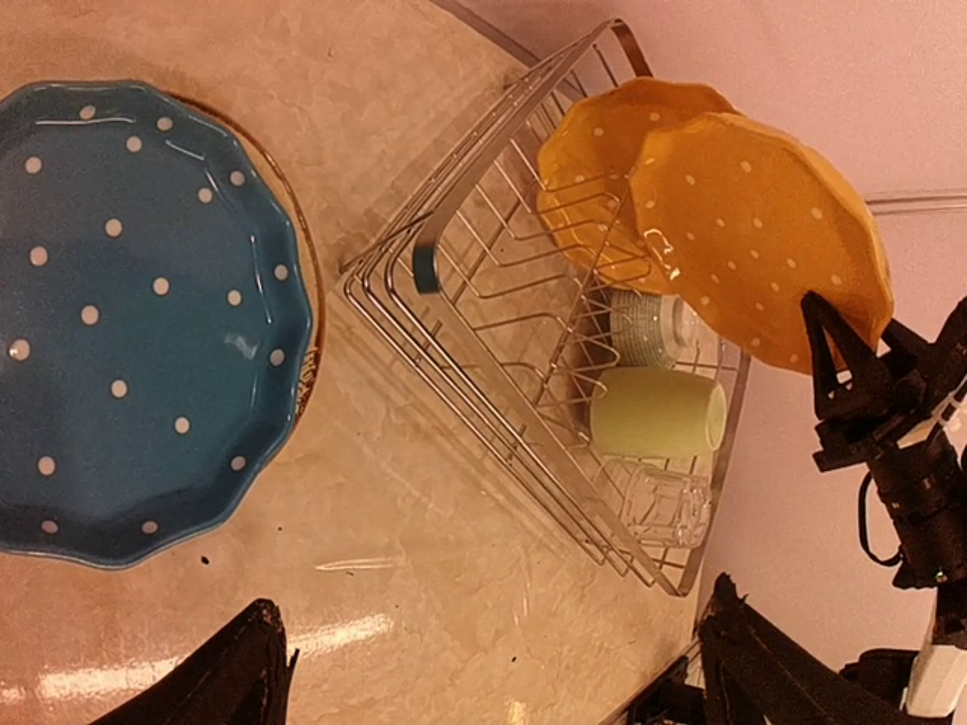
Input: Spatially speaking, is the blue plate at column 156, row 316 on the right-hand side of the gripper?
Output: No.
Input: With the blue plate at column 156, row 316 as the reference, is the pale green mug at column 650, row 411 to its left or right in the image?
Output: right
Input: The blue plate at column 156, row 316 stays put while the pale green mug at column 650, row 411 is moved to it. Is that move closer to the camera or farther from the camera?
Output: closer
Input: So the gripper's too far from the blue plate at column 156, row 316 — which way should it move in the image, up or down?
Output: up
